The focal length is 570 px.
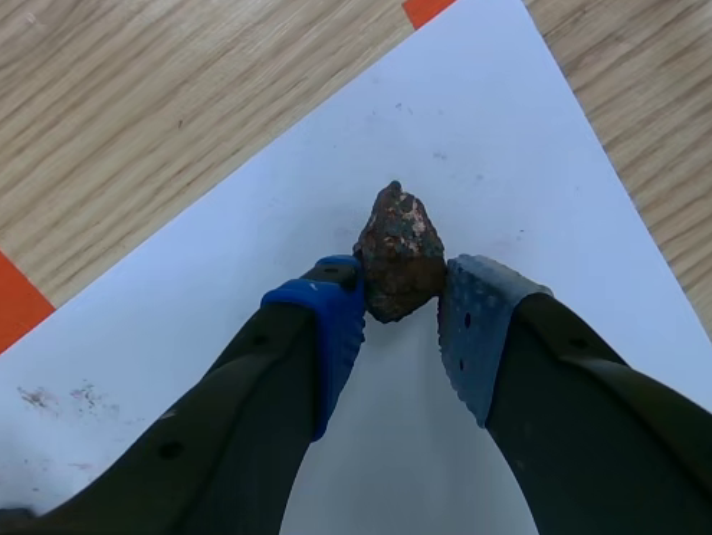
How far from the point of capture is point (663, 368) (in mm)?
141

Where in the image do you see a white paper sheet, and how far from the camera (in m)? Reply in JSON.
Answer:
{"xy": [494, 118], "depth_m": 0.122}

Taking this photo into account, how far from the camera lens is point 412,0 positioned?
115 mm

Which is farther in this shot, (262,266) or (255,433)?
(262,266)

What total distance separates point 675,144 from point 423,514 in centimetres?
10.7

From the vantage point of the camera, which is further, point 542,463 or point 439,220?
point 439,220

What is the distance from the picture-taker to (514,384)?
11.2 cm

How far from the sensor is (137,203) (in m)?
0.116

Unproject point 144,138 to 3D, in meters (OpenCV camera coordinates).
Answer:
(-0.042, -0.026, 0.114)

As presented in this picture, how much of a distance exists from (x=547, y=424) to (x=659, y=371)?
0.058 m

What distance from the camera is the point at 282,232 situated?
121mm

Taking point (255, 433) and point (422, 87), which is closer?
point (255, 433)

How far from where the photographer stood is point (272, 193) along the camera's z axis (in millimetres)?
119

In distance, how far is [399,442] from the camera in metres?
0.136

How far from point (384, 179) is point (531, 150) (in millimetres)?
33

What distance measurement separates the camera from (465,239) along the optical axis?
12.7cm

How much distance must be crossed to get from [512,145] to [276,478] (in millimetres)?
84

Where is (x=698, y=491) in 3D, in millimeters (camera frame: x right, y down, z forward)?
(42, 28, 69)
